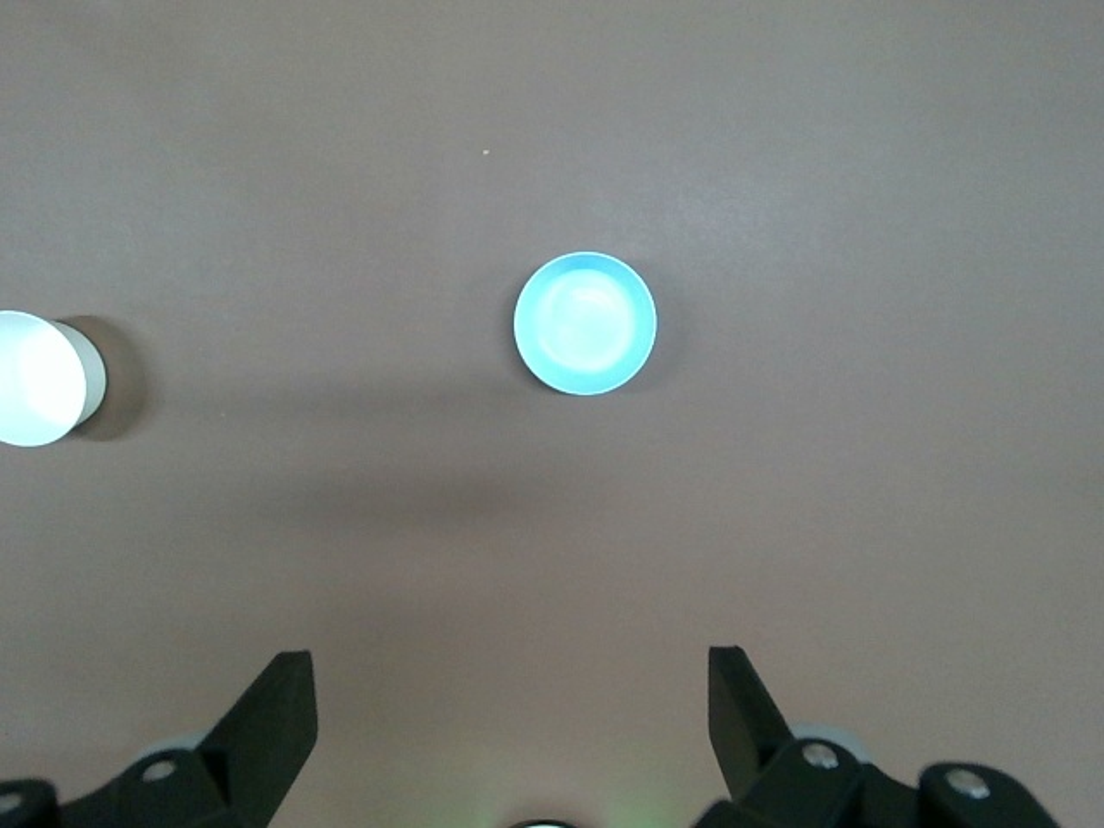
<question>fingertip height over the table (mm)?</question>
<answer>The tips are 458 mm up.</answer>
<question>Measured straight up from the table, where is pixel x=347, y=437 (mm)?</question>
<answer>It's 0 mm up.</answer>
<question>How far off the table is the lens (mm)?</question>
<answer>The camera is at 608 mm.</answer>
